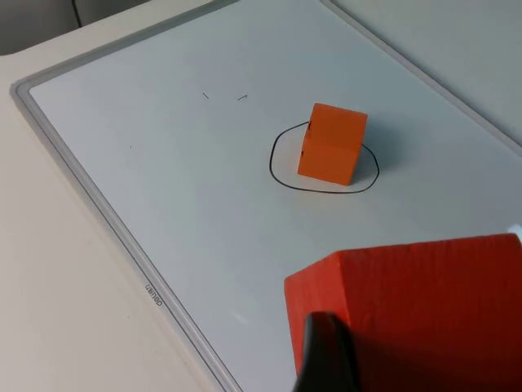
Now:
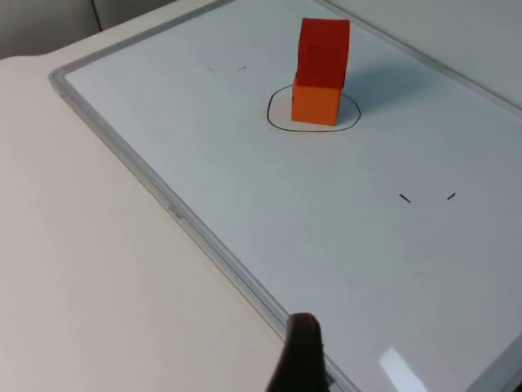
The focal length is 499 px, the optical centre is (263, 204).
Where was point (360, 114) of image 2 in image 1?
[379, 171]
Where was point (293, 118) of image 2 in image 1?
[299, 172]
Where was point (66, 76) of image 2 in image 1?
[31, 91]
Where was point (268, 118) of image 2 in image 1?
[271, 169]
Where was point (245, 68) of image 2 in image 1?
[246, 96]
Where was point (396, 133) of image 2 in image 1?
[420, 200]
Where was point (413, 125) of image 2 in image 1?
[439, 190]
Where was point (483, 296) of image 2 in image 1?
out of view
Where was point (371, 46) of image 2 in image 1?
[394, 77]
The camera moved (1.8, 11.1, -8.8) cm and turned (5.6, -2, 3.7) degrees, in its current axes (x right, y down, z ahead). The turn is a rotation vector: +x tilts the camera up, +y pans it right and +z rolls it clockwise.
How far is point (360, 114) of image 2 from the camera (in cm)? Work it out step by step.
Same point in image 1: (379, 171)
Lens distortion: small
Corrected for the turn = (379, 171) rotated by (-5.6, 2, -3.7) degrees = (396, 212)
Shift in y = 212 - 114 = 98 px
Pixels from centre = 212 - 204 = 8 px
Depth = (focal length * move down - pixels from centre * move ahead) / shift = (499 * 11.1 - 8 * (-8.8)) / 98 = (5538.9 - (-70.4)) / 98 = 5609.3 / 98 = 57.2 cm
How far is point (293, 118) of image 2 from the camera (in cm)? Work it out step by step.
Same point in image 1: (299, 172)
Lens distortion: small
Corrected for the turn = (299, 172) rotated by (-5.6, 2, -3.7) degrees = (316, 218)
Shift in y = 218 - 118 = 100 px
Pixels from centre = 218 - 204 = 14 px
Depth = (focal length * move down - pixels from centre * move ahead) / shift = (499 * 11.1 - 14 * (-8.8)) / 100 = (5538.9 - (-123.2)) / 100 = 5662.1 / 100 = 56.6 cm
